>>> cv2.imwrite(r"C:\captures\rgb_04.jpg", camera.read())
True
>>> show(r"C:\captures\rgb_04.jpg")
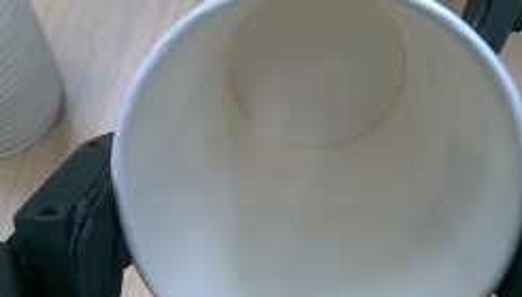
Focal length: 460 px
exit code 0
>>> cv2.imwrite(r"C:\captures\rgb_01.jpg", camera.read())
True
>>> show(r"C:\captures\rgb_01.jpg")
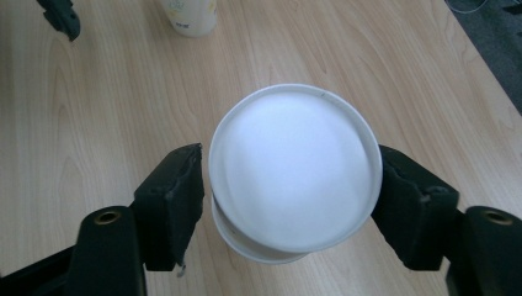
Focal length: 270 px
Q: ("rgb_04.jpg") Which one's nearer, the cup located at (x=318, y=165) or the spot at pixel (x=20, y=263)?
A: The spot at pixel (x=20, y=263)
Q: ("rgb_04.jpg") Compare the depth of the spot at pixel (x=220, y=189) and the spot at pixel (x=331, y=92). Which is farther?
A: The spot at pixel (x=331, y=92)
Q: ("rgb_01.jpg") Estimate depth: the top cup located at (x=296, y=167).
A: About 8.6 centimetres
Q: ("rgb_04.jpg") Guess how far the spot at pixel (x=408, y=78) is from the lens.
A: About 13.5 centimetres
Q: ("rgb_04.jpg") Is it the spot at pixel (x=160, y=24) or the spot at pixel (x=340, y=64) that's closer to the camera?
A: The spot at pixel (x=340, y=64)
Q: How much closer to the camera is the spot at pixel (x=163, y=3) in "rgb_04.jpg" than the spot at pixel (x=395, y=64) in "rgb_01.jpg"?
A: 4.5 centimetres
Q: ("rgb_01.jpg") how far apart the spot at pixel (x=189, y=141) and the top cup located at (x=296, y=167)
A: About 20.4 centimetres
